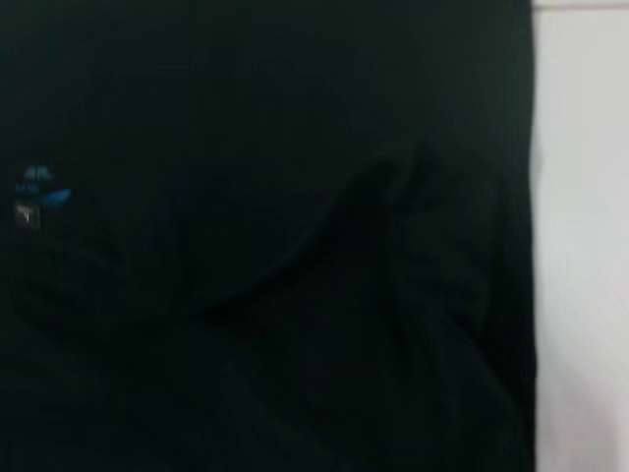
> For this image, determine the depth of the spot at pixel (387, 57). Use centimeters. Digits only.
33.0
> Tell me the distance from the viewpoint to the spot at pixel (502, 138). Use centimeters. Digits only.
29.1
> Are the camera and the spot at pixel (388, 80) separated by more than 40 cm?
No.
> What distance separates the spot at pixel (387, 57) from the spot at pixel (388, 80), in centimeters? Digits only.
1.5
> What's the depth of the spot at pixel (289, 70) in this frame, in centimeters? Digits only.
34.8
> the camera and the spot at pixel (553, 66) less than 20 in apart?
Yes.
